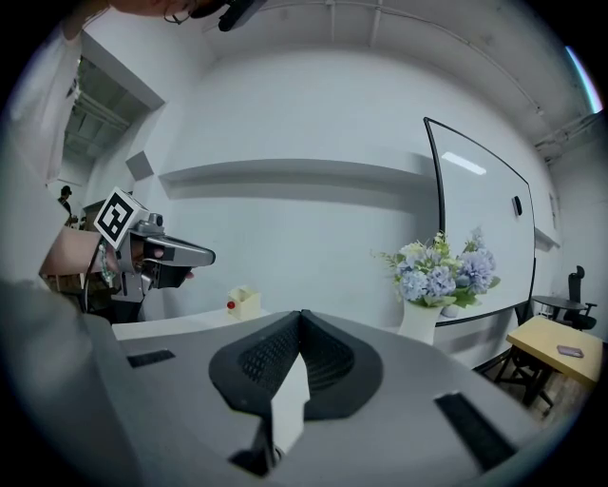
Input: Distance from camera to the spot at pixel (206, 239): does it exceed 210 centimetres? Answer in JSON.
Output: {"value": false}
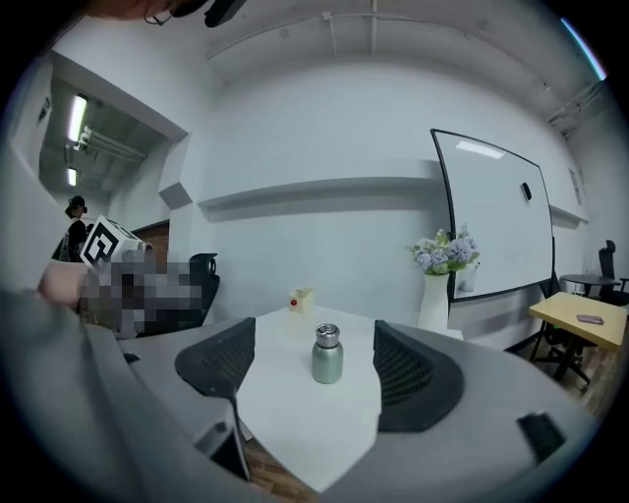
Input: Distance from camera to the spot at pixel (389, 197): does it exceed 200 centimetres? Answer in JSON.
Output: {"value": false}
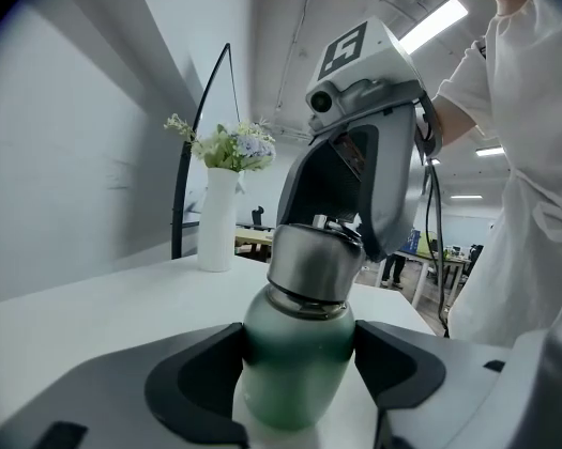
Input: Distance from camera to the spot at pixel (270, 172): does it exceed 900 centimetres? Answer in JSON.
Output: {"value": false}
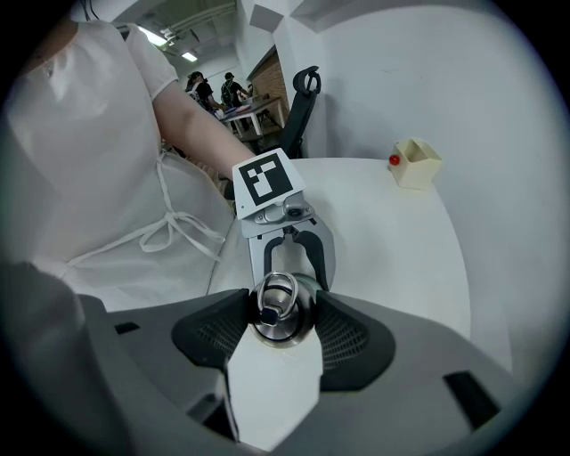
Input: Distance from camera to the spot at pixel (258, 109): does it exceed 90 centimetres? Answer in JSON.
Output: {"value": true}
